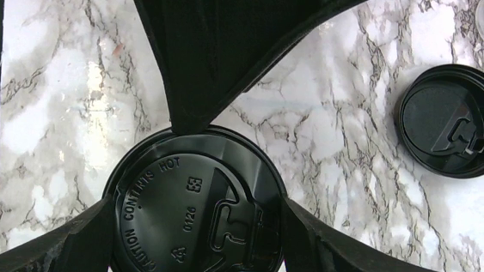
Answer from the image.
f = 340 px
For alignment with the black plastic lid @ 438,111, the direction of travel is right.
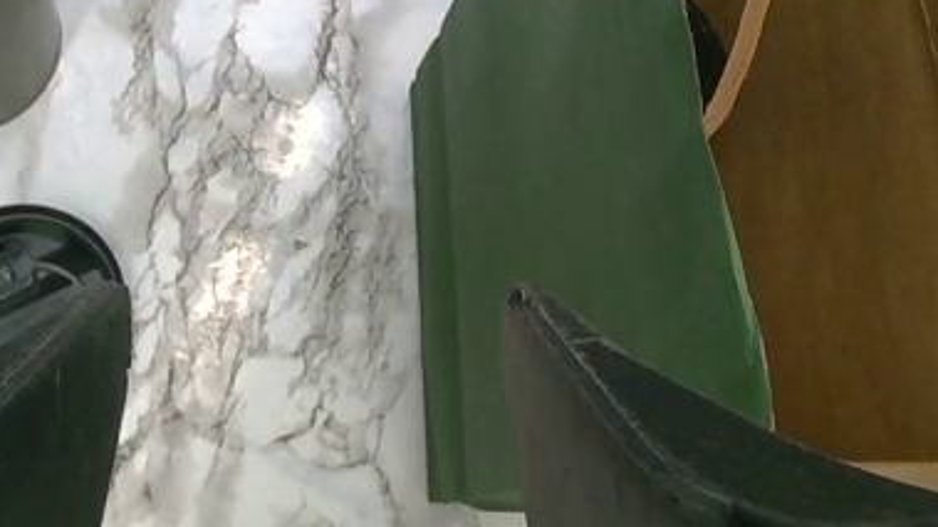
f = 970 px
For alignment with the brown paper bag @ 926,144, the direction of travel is right.
